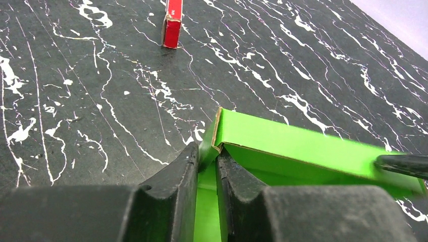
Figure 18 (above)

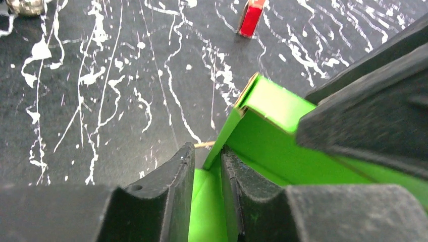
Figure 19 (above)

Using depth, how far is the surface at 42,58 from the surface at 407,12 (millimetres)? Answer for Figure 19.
486 mm.
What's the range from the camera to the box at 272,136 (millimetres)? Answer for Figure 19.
125 mm.
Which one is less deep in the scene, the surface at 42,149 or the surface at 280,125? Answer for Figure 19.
The surface at 280,125.
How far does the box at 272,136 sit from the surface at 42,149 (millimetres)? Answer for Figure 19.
147 mm.
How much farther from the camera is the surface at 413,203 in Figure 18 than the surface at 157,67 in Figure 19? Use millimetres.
41 mm.
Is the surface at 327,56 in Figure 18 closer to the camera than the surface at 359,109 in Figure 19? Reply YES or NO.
NO.
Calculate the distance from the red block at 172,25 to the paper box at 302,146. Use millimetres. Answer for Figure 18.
175 mm.
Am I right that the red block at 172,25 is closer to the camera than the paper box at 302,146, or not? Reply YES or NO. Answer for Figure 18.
NO.
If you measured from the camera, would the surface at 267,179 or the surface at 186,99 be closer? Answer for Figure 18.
The surface at 267,179.
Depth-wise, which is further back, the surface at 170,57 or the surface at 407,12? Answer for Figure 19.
The surface at 407,12.
